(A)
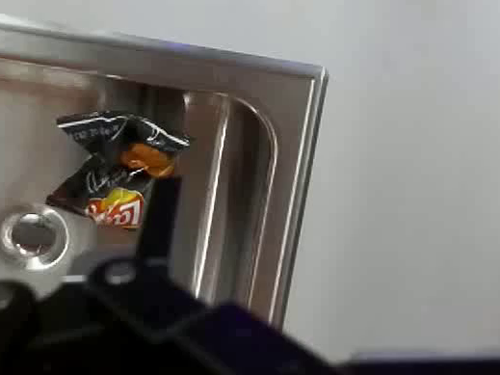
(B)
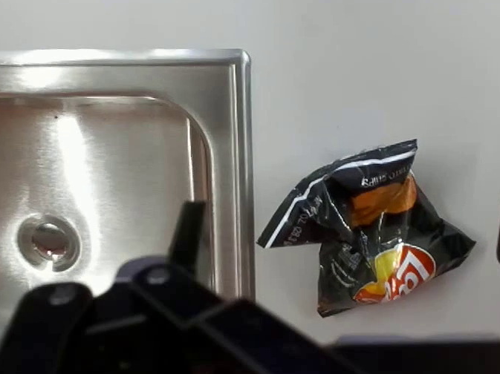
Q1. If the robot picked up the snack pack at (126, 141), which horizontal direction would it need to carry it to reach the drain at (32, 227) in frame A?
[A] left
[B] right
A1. A

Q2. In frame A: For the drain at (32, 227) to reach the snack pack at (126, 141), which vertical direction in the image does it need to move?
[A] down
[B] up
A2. B

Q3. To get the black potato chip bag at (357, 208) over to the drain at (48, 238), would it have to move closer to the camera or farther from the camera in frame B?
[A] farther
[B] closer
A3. A

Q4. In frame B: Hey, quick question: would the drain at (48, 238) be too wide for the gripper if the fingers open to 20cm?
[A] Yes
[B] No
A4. B

